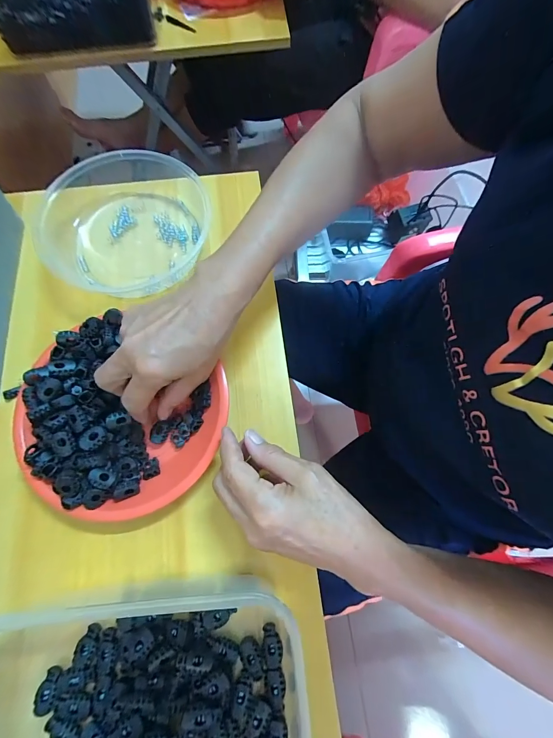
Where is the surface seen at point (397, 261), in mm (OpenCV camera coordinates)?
(176, -157, 468)

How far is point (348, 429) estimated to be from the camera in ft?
2.889

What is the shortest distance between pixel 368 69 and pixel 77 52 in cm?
51.4

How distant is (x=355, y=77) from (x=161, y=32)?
41.8cm

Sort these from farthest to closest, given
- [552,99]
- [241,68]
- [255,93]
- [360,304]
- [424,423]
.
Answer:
1. [255,93]
2. [241,68]
3. [360,304]
4. [424,423]
5. [552,99]

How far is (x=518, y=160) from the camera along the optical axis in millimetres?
200

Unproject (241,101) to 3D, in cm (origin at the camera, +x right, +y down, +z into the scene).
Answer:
(-8.3, -63.9, 76.7)

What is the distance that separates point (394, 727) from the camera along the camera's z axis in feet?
2.260

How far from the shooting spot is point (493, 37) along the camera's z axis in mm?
189

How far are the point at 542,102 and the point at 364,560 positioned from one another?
0.294m

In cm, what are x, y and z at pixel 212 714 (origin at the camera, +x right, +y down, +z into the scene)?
(-4.7, 25.5, 23.7)

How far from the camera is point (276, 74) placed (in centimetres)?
70.1

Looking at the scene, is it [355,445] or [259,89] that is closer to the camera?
[355,445]

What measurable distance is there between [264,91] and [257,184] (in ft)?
1.595

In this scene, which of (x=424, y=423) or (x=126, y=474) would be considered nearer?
(x=126, y=474)

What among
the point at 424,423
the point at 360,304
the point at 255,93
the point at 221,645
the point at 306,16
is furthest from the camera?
the point at 255,93

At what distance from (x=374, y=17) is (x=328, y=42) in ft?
0.291

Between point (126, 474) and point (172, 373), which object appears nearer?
point (172, 373)

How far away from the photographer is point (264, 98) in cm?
76.3

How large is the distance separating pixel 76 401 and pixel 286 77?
81.3 cm

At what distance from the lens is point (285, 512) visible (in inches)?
8.42

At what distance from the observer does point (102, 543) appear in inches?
11.59

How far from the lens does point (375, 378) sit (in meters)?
0.407
